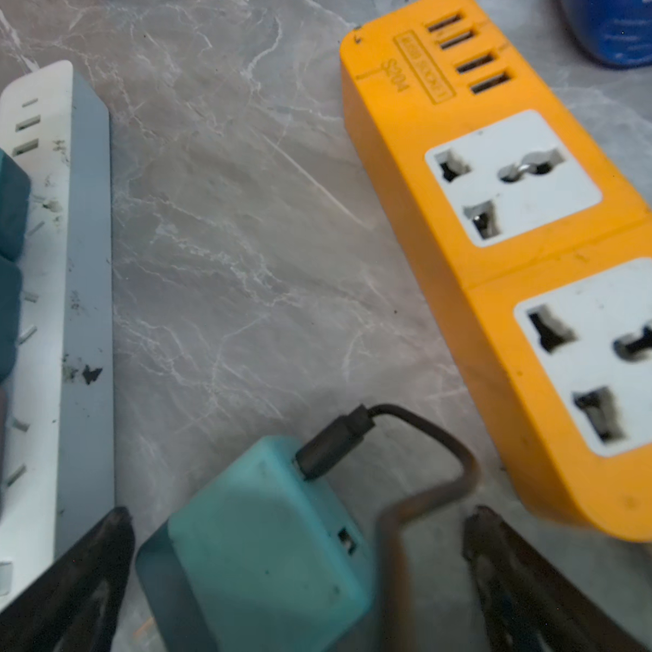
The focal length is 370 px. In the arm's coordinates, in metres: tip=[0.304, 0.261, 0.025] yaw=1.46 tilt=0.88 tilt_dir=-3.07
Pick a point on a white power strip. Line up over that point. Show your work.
White power strip: pixel (52, 116)
Where the gripper would land: (302, 527)
Error right in the picture ≈ -0.109 m
Error up in the picture ≈ 0.145 m
Picture right, in the arm's axes = (cos(yaw), sin(yaw)) = (cos(1.46), sin(1.46)) = (0.111, 0.994)
Picture up, in the arm's axes = (-sin(yaw), cos(yaw)) = (-0.994, 0.111)
Move = error right × picture right + error up × picture up = -0.109 × (0.111, 0.994) + 0.145 × (-0.994, 0.111) = (-0.156, -0.092) m
New position = tip + move = (0.304, 0.261) + (-0.156, -0.092) = (0.148, 0.169) m
Length of the move = √((-0.156)² + (-0.092)²) = 0.181 m
Already lined up (within 0.02 m)? 0.181 ≥ 0.02, so no
